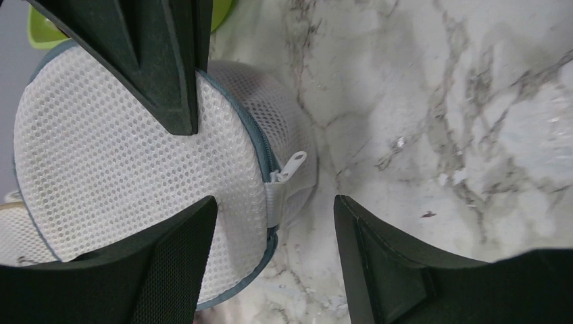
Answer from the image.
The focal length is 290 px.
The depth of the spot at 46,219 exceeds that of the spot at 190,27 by five centimetres.
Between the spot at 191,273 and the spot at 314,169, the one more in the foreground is the spot at 191,273.
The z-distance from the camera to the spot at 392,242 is nine centimetres.
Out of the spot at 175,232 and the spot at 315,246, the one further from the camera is the spot at 315,246.
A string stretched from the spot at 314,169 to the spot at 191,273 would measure fifteen centimetres.
